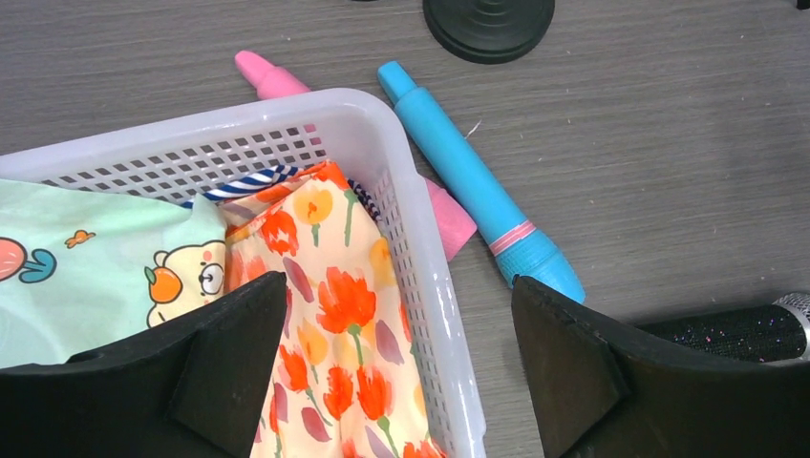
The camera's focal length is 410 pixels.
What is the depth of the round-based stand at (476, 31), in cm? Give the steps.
Physical size: about 9.6 cm
Edges: (431, 31), (545, 31)
Size in pixels = 545 - 431 = 114 px
Distance = focal length * physical size / size in pixels = 410 * 9.6 / 114 = 34.5 cm
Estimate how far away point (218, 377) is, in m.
0.10
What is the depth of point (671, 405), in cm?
6.0
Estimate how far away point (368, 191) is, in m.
0.29
